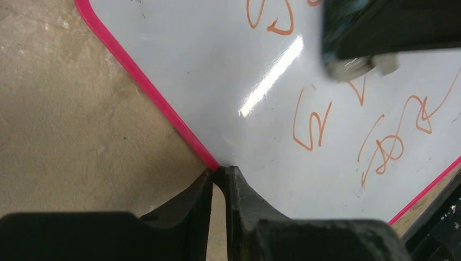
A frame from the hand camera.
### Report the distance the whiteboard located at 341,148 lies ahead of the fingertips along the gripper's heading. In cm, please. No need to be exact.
Roughly 3 cm

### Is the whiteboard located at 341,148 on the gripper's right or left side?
Right

